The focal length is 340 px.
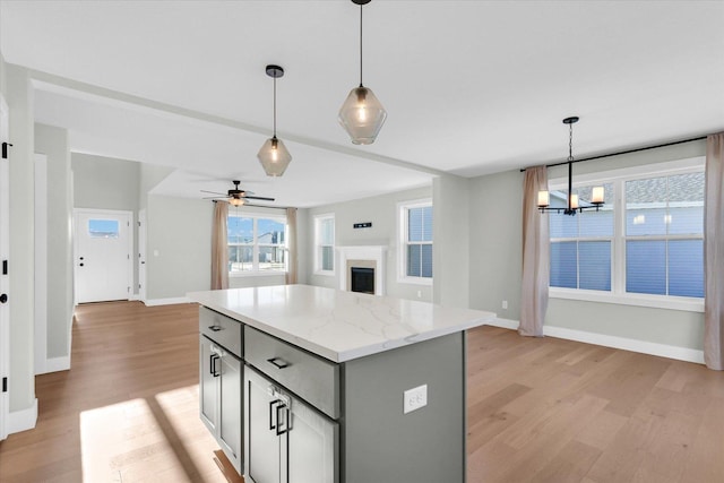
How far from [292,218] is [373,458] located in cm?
853

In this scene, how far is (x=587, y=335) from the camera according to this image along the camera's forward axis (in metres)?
4.45

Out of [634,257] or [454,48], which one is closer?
[454,48]

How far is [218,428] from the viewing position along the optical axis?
200cm

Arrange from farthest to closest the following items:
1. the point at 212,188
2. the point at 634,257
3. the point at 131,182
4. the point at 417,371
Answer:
the point at 131,182
the point at 212,188
the point at 634,257
the point at 417,371

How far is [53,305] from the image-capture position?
136 inches

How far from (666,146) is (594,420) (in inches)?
130

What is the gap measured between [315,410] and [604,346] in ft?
14.7

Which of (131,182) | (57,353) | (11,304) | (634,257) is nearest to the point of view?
(11,304)

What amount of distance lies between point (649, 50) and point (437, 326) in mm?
2255

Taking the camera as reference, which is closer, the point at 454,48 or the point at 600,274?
the point at 454,48

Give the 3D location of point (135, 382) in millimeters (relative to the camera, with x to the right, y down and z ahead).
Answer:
(-2106, 1313, 3156)

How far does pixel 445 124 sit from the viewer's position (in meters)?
3.38

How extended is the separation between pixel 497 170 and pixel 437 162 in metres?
1.10

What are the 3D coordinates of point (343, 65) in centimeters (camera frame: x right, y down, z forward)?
(-13, -118, 228)

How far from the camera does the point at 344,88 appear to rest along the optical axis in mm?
2617

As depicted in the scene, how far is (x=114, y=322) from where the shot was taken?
18.5ft

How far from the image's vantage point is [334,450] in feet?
3.67

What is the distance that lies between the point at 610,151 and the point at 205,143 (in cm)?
486

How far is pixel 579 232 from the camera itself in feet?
15.1

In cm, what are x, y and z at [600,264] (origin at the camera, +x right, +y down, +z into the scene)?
(311, 30, 444)

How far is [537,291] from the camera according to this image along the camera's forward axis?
4.70 meters

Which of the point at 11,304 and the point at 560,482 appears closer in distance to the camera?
the point at 560,482
